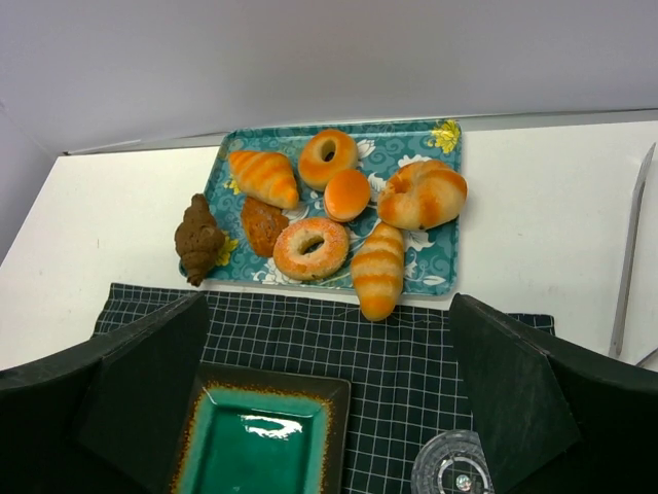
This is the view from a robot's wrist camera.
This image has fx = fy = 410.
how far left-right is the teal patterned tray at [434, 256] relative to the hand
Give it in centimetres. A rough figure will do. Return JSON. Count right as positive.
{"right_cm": 13}

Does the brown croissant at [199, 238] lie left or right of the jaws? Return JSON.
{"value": "left"}

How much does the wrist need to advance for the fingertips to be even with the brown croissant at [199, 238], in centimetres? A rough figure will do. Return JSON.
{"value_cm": 27}

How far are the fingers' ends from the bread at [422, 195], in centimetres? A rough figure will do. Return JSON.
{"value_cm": 35}

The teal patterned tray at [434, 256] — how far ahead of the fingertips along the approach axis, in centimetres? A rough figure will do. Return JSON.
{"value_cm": 23}

